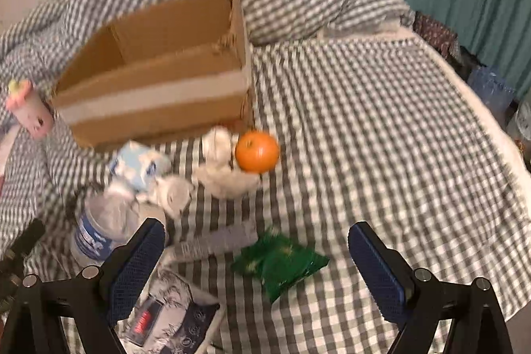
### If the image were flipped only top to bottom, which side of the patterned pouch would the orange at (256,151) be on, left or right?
right

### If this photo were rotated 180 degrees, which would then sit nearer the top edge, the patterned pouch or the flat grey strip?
the patterned pouch

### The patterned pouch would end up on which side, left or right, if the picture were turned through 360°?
left

